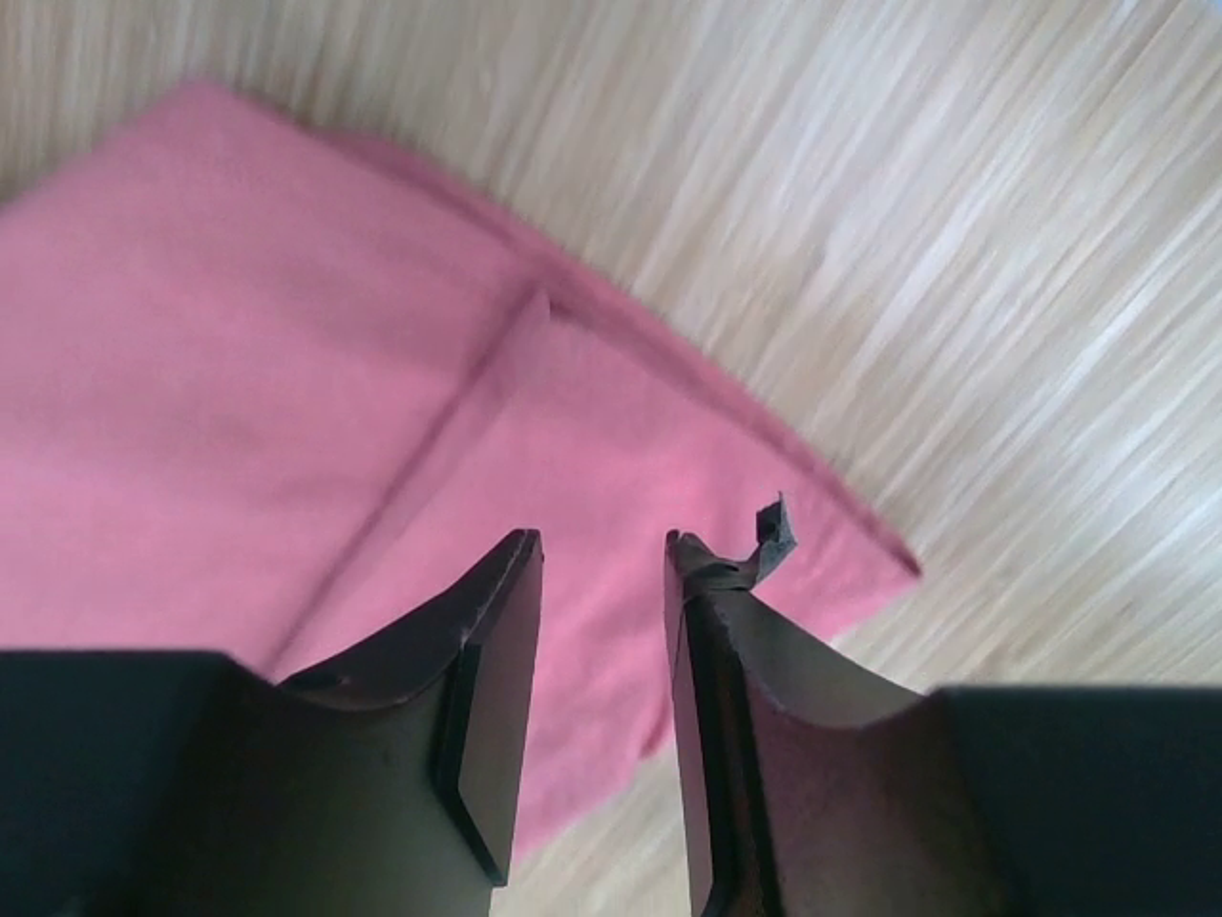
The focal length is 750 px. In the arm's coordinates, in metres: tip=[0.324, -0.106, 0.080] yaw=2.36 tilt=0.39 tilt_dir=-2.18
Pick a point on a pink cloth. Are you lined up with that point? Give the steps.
Pink cloth: pixel (298, 371)
Going straight down, the gripper lands at: (622, 405)
Error right in the image ≈ -0.091 m
Error up in the image ≈ 0.008 m
Image right, in the arm's axes = (cos(yaw), sin(yaw)) = (cos(2.36), sin(2.36)) = (-0.710, 0.704)
Image up, in the arm's axes = (-sin(yaw), cos(yaw)) = (-0.704, -0.710)
Move = error right × image right + error up × image up = -0.091 × (-0.710, 0.704) + 0.008 × (-0.704, -0.710) = (0.059, -0.070) m
New position = tip + move = (0.324, -0.106) + (0.059, -0.070) = (0.383, -0.176) m
Distance to move = √(0.059² + (-0.070)²) = 0.092 m
Lined up (within 0.02 m)? 0.092 ≥ 0.02, so no
